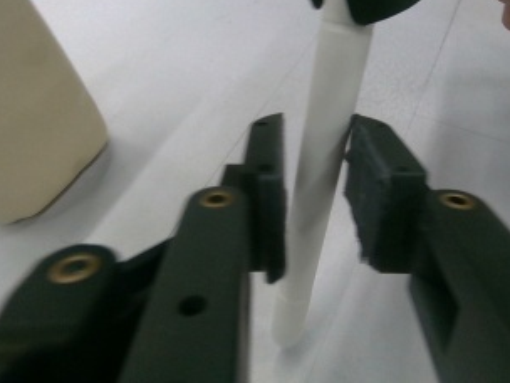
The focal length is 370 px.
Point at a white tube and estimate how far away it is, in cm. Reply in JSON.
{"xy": [338, 111], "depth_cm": 9.7}
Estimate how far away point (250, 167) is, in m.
0.086
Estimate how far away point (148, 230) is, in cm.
19.1
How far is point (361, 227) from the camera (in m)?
0.095
